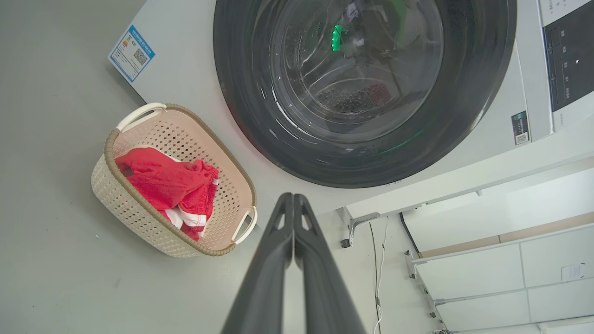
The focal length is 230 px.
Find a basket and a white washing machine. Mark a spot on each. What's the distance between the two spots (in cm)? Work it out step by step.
Basket: pixel (170, 130), depth: about 47.1 cm
White washing machine: pixel (343, 89), depth: about 44.5 cm
Gap across the image: about 36.0 cm
Depth gap = 47.1 - 44.5 = 2.6 cm
Straight-line distance = sqrt(gap across the image^2 + depth gap^2) = sqrt(36.0^2 + 2.6^2) = 36.1 cm
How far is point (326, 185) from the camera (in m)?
0.481
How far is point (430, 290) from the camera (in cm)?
282.8
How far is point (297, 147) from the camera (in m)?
0.453
